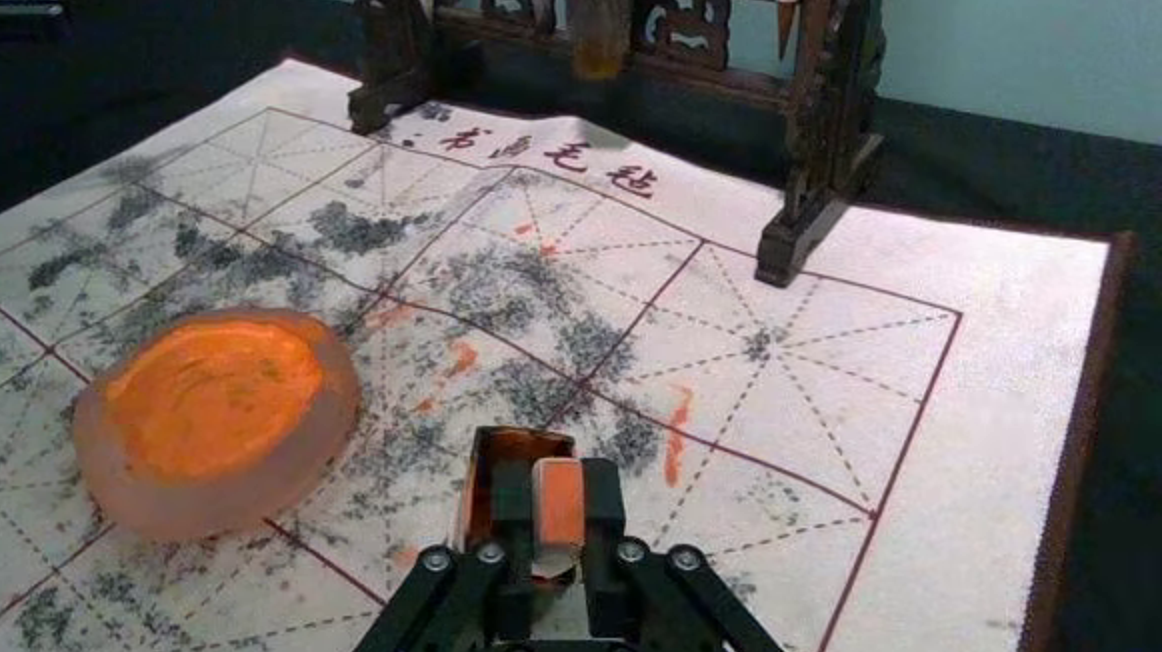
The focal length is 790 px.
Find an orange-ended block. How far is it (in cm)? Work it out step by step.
Location: (555, 477)
Edges: (558, 459), (558, 573)
Apparent span = 573 - 459 = 114 px
Actual span: about 2.2 cm
Depth = focal length * actual span / apparent span = 790 * 2.2 / 114 = 15.2 cm
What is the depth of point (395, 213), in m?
0.39
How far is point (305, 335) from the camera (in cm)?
29.3
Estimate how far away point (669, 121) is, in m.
0.42
